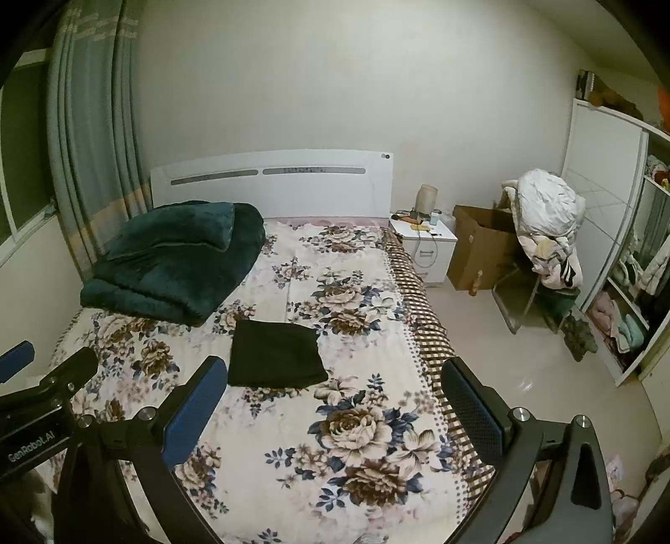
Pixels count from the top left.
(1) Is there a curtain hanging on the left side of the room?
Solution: Yes, a curtain hangs on the left by the window.
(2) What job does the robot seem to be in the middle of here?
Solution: It seems to be folding or tidying fabric items on a bed.
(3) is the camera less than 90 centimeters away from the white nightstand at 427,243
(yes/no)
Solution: No
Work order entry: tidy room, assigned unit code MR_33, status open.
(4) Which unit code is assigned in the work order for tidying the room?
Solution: The assigned unit code is MR_33.
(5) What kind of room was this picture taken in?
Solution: It was taken in a bedroom.
